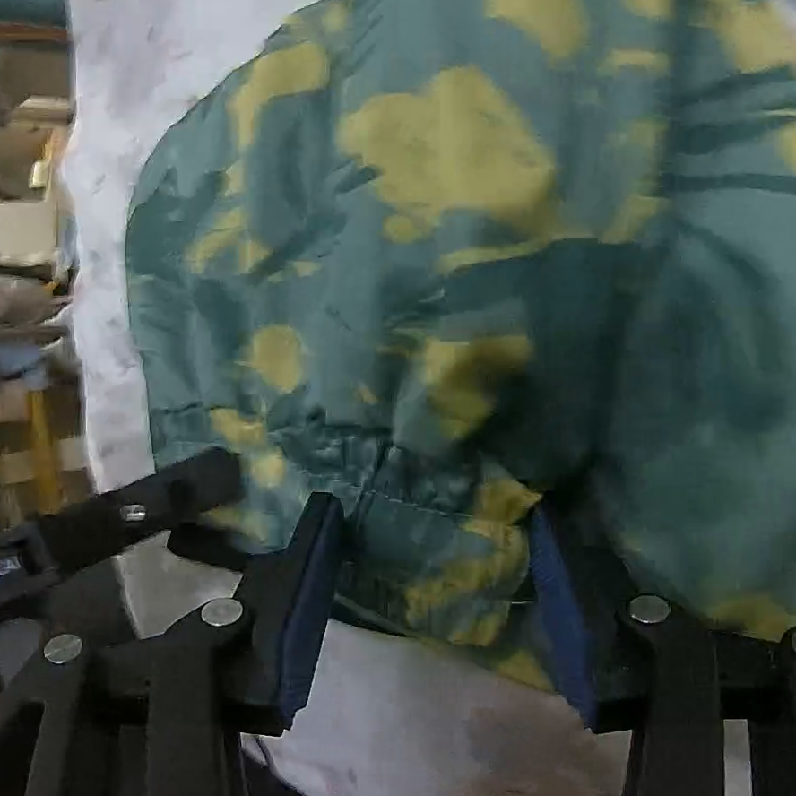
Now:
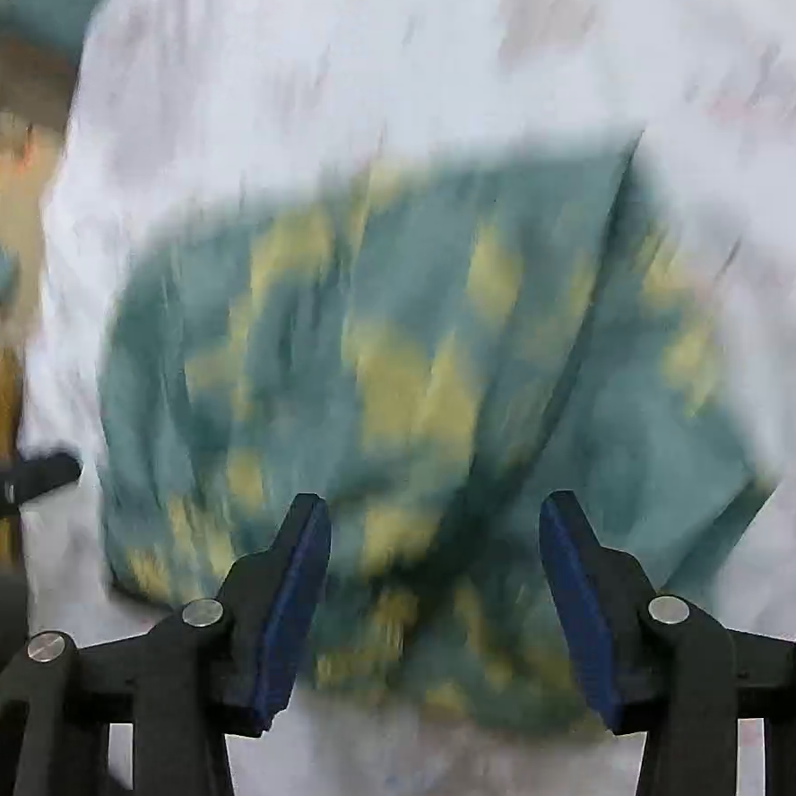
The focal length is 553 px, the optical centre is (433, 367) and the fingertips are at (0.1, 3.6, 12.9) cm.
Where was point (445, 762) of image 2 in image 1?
[539, 732]
